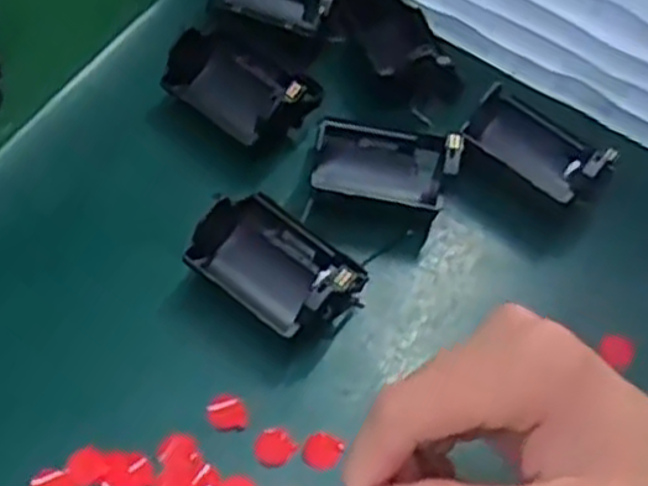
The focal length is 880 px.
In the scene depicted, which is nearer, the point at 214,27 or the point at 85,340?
the point at 85,340

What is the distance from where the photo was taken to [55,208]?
1.384 ft

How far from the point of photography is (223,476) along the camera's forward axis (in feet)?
1.18

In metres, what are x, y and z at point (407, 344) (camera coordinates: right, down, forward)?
(0.039, 0.047, 0.410)

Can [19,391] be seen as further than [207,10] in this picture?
No

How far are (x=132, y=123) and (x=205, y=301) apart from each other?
0.370 ft

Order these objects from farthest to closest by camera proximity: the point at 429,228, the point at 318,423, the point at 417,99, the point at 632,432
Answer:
1. the point at 417,99
2. the point at 429,228
3. the point at 318,423
4. the point at 632,432

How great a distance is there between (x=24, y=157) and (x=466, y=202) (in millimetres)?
228

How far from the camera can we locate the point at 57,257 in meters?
0.41

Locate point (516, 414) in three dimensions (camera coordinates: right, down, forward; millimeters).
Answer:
(56, 50, 257)

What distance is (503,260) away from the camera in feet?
1.49

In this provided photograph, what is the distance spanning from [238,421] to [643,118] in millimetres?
273

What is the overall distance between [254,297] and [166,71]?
137 mm

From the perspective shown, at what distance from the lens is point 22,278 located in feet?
1.31

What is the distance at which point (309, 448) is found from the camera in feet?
1.23

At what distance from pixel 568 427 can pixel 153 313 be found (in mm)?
206

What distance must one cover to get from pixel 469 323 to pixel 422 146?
0.338 ft

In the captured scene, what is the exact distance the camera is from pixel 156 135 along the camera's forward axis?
1.495 feet

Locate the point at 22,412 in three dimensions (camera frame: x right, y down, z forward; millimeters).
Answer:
(-132, 74, 378)

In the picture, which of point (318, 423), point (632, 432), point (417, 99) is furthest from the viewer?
point (417, 99)

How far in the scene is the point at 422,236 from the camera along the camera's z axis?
440mm

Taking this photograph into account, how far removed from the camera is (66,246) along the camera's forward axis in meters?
0.41

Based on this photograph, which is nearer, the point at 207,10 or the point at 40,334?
the point at 40,334
